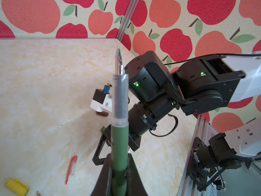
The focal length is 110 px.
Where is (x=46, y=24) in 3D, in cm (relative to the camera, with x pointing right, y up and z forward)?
(-36.2, 29.7, 42.8)

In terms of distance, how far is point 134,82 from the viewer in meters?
0.162

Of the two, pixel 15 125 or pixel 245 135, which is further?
pixel 245 135

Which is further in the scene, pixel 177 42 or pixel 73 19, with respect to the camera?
pixel 177 42

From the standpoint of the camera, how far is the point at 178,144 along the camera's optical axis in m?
0.469

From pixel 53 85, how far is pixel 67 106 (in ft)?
0.277

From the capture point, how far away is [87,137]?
295 millimetres

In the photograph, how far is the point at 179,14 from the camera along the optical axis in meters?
0.605

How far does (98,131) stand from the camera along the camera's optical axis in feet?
1.056

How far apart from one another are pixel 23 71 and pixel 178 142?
0.600 meters

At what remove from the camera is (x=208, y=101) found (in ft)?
0.536

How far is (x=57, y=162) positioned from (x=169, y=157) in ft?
1.140

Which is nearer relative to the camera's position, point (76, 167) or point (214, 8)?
point (76, 167)

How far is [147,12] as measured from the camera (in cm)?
68.3

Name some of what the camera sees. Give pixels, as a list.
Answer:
- maroon-brown cap (102, 113)
- dark green pen (120, 135)

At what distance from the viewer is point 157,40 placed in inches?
27.85

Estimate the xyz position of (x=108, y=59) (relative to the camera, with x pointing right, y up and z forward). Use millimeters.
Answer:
(-121, 190, 571)

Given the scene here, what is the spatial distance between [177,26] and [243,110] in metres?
0.522
